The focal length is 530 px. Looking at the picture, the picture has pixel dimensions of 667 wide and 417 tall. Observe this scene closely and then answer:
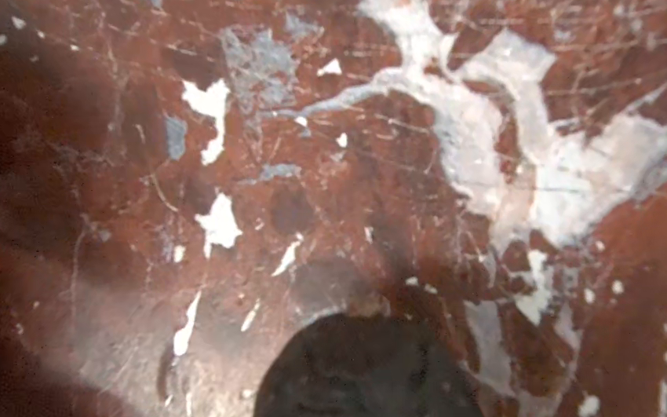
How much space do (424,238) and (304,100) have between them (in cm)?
3.6

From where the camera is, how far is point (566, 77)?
0.10m

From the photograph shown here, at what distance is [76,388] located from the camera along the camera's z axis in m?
0.13

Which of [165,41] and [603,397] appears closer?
[603,397]

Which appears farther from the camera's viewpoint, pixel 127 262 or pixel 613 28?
pixel 127 262

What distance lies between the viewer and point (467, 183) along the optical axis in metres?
0.10

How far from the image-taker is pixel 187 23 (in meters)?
0.12

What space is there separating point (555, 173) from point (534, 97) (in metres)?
0.01

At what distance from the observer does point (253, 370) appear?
114 millimetres

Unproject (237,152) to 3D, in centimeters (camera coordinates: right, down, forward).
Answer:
(-1.9, -1.1, 11.6)

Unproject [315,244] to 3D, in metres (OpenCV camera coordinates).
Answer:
(-0.003, 0.007, 0.110)

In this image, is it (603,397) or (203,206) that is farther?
(203,206)

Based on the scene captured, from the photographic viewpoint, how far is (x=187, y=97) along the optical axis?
120 millimetres

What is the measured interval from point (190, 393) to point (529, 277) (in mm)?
75

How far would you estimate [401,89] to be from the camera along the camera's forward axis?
105 millimetres

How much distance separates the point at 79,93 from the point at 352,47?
64 mm

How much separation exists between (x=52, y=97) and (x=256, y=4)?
0.05 m

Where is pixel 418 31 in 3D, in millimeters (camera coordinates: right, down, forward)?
(17, -32, 104)

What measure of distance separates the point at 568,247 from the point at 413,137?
0.04m

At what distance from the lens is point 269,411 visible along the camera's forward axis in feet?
0.28

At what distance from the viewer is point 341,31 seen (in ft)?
0.36
